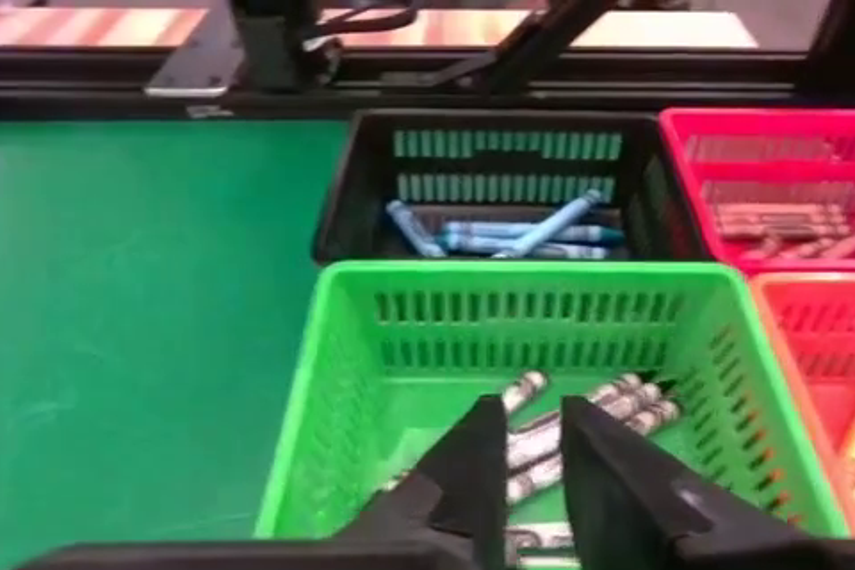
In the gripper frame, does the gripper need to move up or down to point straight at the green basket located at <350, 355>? Down
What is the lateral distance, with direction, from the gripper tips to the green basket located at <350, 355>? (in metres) Left 0.058 m
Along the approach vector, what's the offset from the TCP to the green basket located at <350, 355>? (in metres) 0.098 m
